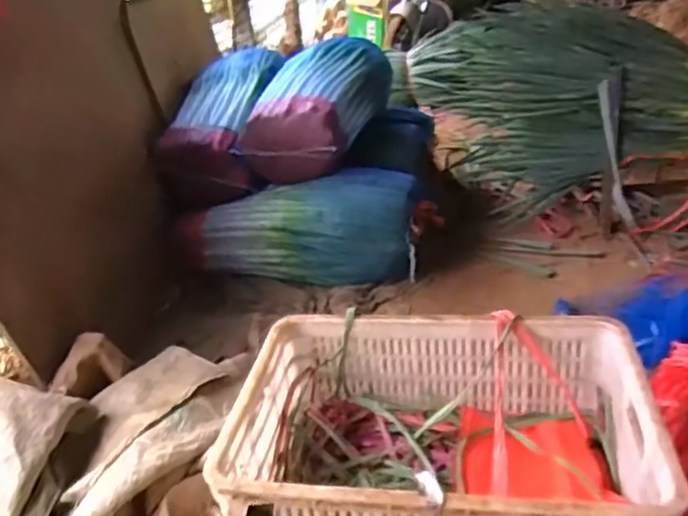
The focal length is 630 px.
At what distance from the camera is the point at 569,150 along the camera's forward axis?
166.2cm

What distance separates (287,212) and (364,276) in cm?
24.4

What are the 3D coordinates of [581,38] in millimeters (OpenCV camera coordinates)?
(557, -515, 1478)

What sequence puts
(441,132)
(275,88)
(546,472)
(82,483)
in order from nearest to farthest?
(546,472)
(82,483)
(275,88)
(441,132)

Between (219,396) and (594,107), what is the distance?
3.775 feet

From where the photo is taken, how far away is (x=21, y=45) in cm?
119.6

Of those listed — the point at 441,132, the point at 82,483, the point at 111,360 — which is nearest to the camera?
the point at 82,483

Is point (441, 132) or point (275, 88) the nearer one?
point (275, 88)

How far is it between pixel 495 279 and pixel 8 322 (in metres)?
1.08

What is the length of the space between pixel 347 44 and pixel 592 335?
1190 millimetres

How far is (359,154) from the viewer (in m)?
1.71

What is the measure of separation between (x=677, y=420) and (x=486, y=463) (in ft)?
1.18

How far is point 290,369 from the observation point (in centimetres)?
99.2

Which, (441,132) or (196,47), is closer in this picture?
(196,47)

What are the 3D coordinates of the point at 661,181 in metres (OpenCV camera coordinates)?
(0.949, -0.230, 1.883)

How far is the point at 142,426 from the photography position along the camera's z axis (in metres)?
1.03

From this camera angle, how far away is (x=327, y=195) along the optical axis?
1.54m

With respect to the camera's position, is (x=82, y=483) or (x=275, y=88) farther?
(x=275, y=88)

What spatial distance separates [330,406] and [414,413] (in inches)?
5.37

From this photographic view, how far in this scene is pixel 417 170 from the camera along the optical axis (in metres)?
1.72

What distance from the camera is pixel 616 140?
160.5 centimetres

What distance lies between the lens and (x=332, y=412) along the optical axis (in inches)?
39.69

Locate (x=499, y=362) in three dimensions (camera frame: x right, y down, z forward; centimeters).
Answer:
(22.6, 15.2, 91.4)
